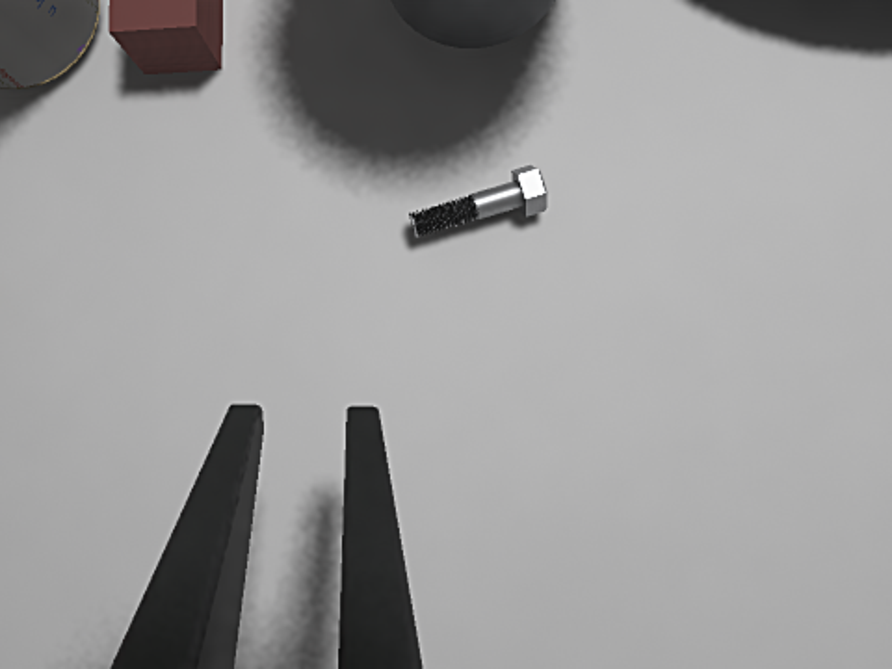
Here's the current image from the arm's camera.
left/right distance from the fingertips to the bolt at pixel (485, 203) right 4.7 centimetres
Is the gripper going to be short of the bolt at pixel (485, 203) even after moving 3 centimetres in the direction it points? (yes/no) yes
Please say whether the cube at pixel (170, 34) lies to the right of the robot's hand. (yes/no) no
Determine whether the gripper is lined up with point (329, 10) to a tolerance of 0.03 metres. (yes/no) no
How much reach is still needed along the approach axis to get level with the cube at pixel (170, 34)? 10.3 centimetres
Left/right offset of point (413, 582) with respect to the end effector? right 2.7 centimetres
